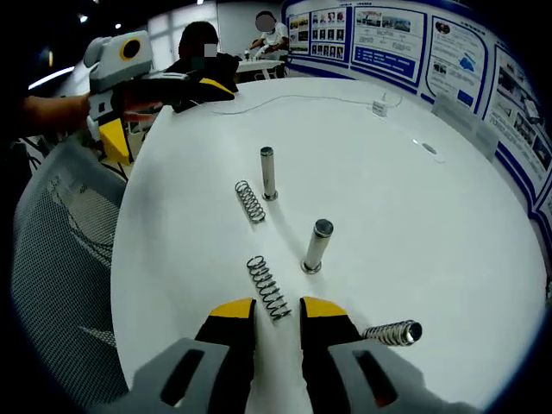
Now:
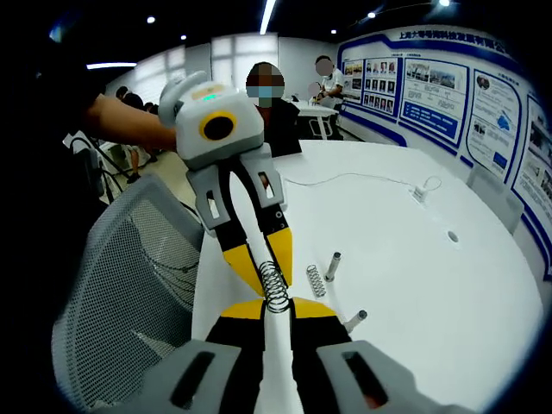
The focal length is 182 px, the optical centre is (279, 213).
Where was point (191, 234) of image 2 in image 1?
[113, 192]
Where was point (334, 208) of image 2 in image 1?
[273, 126]
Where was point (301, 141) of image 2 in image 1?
[238, 84]
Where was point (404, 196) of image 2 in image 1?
[360, 113]
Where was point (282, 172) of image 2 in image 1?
[214, 110]
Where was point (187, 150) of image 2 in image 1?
moved
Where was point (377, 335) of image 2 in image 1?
[362, 268]
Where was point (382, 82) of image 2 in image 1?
[330, 31]
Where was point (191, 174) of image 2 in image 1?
moved
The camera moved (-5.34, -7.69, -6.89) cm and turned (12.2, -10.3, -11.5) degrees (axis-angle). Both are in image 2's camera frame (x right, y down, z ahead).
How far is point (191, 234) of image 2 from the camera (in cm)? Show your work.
Match in image 1: (113, 192)
Lens distortion: too large to triangulate
Depth by eye ≈ 33.7 cm
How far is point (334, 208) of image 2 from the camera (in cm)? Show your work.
Match in image 1: (273, 126)
Lens distortion: too large to triangulate
Depth by eye ≈ 40.6 cm
